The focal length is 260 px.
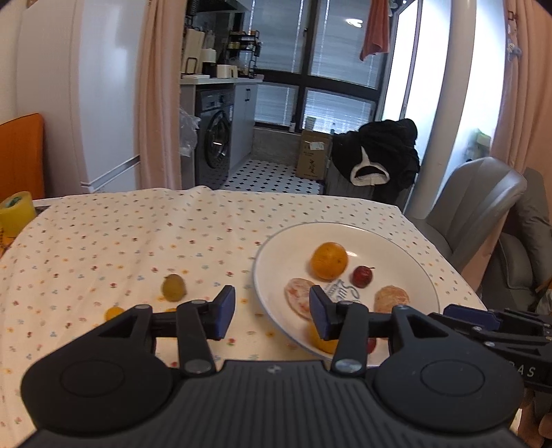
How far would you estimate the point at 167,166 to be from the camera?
1141mm

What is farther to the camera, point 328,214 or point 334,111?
point 334,111

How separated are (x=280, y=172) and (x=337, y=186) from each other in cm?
140.1

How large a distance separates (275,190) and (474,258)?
5.355 feet

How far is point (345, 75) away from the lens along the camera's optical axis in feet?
7.152

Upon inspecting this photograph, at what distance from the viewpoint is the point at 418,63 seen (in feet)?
4.176

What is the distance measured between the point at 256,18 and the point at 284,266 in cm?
291.4

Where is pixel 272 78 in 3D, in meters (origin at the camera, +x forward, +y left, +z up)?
(2.353, 0.009, 1.585)

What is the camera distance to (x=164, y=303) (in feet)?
0.781

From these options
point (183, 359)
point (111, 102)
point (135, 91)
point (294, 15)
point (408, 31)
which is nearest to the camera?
point (183, 359)

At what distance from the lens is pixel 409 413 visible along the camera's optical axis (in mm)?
38

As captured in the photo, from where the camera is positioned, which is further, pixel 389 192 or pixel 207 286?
pixel 389 192

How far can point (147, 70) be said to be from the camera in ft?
2.686

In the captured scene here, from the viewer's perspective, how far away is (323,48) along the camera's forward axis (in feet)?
6.805

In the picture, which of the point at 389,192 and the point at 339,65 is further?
the point at 339,65

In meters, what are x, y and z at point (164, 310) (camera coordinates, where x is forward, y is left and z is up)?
(0.229, 0.108, -0.079)

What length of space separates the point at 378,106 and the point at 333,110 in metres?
0.476

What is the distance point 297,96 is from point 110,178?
7.123 feet

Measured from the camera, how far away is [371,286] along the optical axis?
0.287m

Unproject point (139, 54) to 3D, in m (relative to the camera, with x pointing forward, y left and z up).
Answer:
(0.758, 0.548, 0.719)

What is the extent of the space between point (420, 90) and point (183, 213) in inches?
65.97

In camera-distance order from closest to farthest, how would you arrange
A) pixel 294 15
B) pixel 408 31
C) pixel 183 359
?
1. pixel 183 359
2. pixel 408 31
3. pixel 294 15

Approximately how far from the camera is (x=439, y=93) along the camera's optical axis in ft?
2.934
